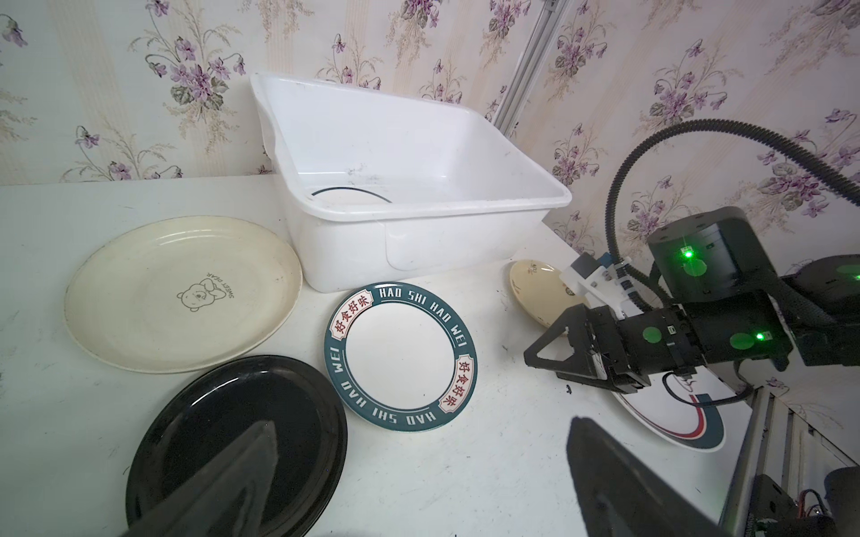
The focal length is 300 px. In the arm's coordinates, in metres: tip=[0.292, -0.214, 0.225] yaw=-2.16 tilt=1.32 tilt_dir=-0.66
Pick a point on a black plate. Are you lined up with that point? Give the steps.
Black plate: pixel (258, 388)
Spot straight below the gripper: below the image
Gap right in the image ≈ -0.099 m
Gap up in the image ≈ 0.103 m
Image right, in the arm's axes = (cos(yaw), sin(yaw)) = (cos(-2.16), sin(-2.16)) = (-0.556, -0.831)
Image up, in the arm's axes = (-sin(yaw), cos(yaw)) = (0.831, -0.556)
Move = gap right × image right + gap up × image up = -0.099 × (-0.556, -0.831) + 0.103 × (0.831, -0.556) = (0.141, 0.025) m
New position = tip + move = (0.292, -0.214) + (0.141, 0.025) = (0.433, -0.189) m
Length of the move = √(0.141² + 0.025²) = 0.143 m
Lined up (within 0.02 m)? 0.143 ≥ 0.02, so no
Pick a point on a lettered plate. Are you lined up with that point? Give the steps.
Lettered plate: pixel (401, 360)
Spot straight below the gripper: below the image
Gap right in the image ≈ 0.036 m
Gap up in the image ≈ 0.158 m
Image right, in the arm's axes = (cos(yaw), sin(yaw)) = (cos(-2.16), sin(-2.16)) = (-0.556, -0.831)
Image up, in the arm's axes = (-sin(yaw), cos(yaw)) = (0.831, -0.556)
Move = gap right × image right + gap up × image up = 0.036 × (-0.556, -0.831) + 0.158 × (0.831, -0.556) = (0.111, -0.118) m
New position = tip + move = (0.292, -0.214) + (0.111, -0.118) = (0.403, -0.332) m
Length of the move = √(0.111² + (-0.118)²) = 0.162 m
Lined up (within 0.02 m)? 0.162 ≥ 0.02, so no
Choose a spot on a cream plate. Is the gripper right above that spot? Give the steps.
Cream plate: pixel (183, 293)
Spot straight below the gripper: below the image
Gap right in the image ≈ -0.207 m
Gap up in the image ≈ 0.190 m
Image right, in the arm's axes = (cos(yaw), sin(yaw)) = (cos(-2.16), sin(-2.16)) = (-0.556, -0.831)
Image up, in the arm's axes = (-sin(yaw), cos(yaw)) = (0.831, -0.556)
Move = gap right × image right + gap up × image up = -0.207 × (-0.556, -0.831) + 0.190 × (0.831, -0.556) = (0.273, 0.066) m
New position = tip + move = (0.292, -0.214) + (0.273, 0.066) = (0.565, -0.148) m
Length of the move = √(0.273² + 0.066²) = 0.281 m
Lined up (within 0.02 m)? 0.281 ≥ 0.02, so no
